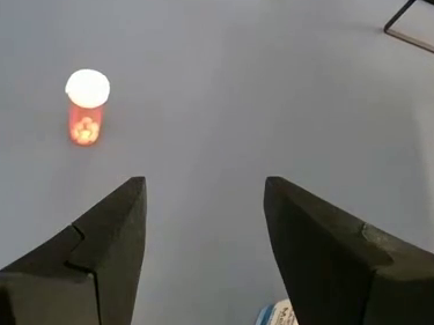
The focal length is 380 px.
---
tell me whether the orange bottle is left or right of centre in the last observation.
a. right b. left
b. left
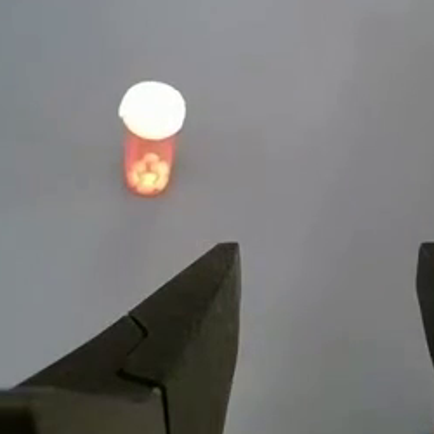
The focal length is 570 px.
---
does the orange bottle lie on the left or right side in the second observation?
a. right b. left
b. left
